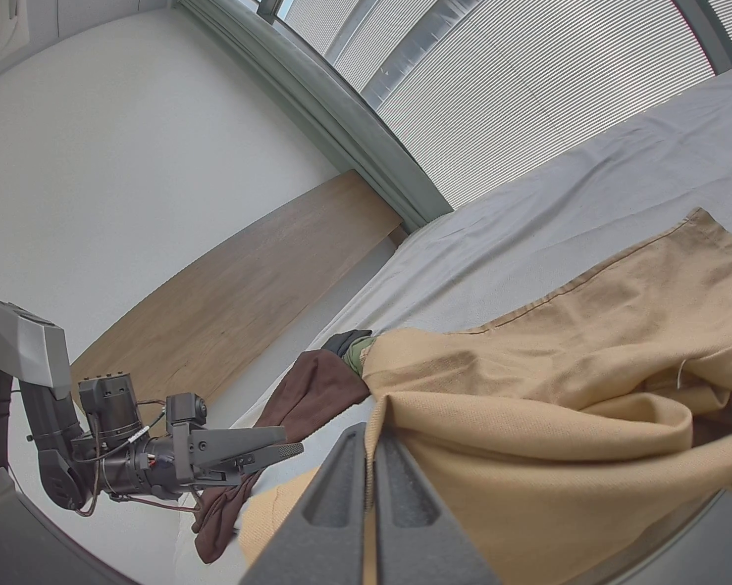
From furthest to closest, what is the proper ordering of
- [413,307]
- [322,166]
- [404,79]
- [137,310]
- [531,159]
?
[322,166]
[404,79]
[531,159]
[137,310]
[413,307]

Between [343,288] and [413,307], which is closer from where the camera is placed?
[413,307]

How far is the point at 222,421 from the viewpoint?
0.694m

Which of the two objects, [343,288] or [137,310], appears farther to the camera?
[343,288]

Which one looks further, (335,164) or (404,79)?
(335,164)

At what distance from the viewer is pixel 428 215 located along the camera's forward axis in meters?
1.202

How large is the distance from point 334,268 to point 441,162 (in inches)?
27.99

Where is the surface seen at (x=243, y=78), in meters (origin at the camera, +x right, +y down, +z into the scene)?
(-0.712, -1.242, 1.134)

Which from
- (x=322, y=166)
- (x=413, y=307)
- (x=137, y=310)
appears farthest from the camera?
(x=322, y=166)

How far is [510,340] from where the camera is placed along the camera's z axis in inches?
9.90

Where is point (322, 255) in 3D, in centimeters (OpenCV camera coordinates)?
(-17.7, -15.1, 103.3)

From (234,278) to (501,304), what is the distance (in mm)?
819

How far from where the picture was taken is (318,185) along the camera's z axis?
1128 mm

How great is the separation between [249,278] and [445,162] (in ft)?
3.250

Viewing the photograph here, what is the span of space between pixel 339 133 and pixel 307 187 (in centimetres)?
31.6

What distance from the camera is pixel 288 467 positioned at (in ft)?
0.953

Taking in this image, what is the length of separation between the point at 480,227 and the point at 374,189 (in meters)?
0.768

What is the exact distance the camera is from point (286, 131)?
47.22 inches

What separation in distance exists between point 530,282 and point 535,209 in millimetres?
286

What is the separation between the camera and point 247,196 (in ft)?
3.287

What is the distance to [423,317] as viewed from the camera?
0.463 metres

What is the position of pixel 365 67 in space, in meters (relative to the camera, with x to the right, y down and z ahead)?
(-0.004, -1.099, 1.007)

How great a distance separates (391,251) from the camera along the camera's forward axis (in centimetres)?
125.0
